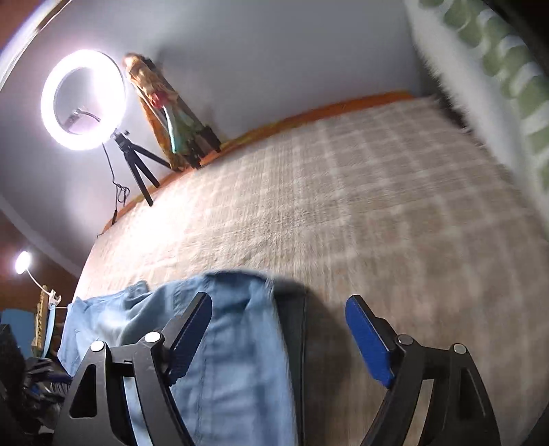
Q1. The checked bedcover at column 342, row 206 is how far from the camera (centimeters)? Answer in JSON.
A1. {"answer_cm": 20.4}

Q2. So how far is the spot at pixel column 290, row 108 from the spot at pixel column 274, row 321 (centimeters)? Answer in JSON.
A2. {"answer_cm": 41.0}

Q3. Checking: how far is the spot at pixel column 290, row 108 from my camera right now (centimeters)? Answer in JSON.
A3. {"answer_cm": 38.8}

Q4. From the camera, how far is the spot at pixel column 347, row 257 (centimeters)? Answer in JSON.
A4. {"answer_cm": 17.1}

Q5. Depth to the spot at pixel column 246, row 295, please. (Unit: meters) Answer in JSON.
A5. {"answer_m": 0.169}

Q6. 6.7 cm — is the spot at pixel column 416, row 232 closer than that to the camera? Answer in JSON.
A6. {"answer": false}

